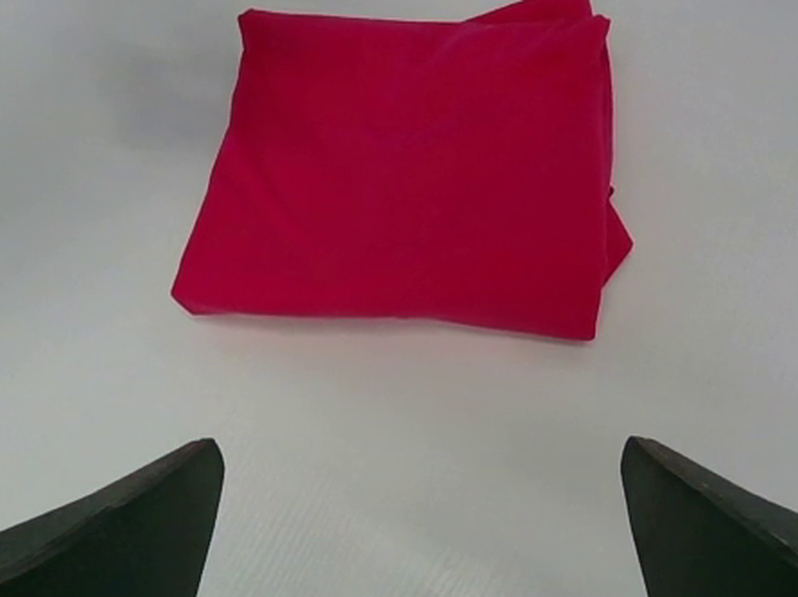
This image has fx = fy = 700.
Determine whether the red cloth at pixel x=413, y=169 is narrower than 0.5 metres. Yes
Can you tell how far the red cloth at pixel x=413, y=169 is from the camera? 39.9 centimetres
